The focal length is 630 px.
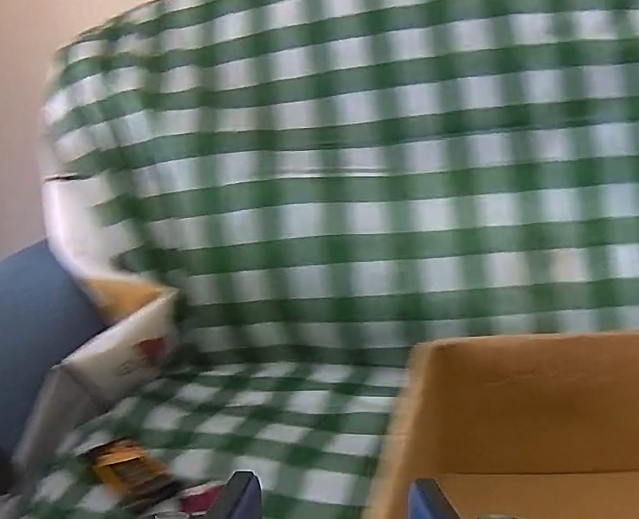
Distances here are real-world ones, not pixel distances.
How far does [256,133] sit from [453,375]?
0.34 m

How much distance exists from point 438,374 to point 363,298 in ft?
0.70

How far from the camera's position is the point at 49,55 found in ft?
2.88

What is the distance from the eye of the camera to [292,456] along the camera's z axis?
0.49m

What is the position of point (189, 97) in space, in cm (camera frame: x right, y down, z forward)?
(-13.4, -16.9, 63.5)

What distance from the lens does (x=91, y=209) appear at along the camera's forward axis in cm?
62.8

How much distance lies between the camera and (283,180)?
600 millimetres

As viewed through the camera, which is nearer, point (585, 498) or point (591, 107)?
point (585, 498)

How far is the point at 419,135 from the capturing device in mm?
605

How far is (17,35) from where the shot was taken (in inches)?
34.71

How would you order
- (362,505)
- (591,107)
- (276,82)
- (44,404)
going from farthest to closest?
(276,82)
(591,107)
(44,404)
(362,505)

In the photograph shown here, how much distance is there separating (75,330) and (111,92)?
0.26 meters

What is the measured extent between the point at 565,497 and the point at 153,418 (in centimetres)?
37.7

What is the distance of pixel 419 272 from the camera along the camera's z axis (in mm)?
576

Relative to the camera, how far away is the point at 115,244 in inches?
24.95

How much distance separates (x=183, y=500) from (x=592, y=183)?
0.46 metres

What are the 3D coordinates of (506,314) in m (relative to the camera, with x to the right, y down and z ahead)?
(0.169, 0.047, 0.556)

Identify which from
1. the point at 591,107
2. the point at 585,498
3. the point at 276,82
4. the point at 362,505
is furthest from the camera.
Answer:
the point at 276,82

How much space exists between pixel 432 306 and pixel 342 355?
10.7cm

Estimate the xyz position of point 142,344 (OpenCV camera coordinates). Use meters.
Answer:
(-0.168, 0.078, 0.581)

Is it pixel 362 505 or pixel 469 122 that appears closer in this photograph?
pixel 362 505

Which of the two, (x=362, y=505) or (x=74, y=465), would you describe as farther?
(x=74, y=465)

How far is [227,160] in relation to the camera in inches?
23.88
